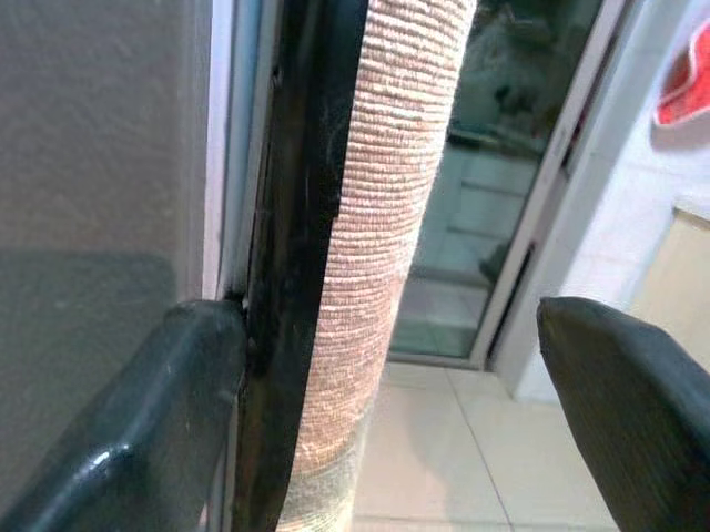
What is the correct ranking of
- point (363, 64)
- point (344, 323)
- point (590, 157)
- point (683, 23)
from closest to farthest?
point (363, 64), point (344, 323), point (683, 23), point (590, 157)

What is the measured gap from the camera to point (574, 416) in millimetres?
88

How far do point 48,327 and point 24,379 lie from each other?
17 millimetres

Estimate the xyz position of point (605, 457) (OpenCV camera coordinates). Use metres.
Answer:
(0.043, 0.032, 0.077)

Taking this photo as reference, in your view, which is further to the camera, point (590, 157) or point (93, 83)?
point (590, 157)

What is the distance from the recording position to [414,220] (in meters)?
0.093

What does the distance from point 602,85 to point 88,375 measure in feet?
4.400

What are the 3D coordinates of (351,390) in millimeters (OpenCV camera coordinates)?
(-1, 28, 104)

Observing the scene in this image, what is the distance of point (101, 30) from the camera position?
0.247ft

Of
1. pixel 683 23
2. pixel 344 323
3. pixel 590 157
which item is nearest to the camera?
pixel 344 323

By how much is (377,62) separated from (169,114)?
0.133 ft

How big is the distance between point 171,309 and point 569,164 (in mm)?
1338

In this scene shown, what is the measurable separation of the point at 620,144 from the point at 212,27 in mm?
1265

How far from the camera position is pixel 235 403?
0.098 m

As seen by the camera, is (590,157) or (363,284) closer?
(363,284)

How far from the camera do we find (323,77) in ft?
0.227

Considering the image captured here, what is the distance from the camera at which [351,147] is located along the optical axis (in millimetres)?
76

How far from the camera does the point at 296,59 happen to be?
0.069 meters

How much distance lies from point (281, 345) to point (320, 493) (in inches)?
1.99

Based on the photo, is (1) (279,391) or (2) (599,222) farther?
(2) (599,222)

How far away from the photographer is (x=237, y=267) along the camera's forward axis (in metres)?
0.091

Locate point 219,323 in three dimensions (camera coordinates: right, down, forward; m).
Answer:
(-0.025, 0.010, 0.084)

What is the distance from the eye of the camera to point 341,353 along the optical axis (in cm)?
9.6
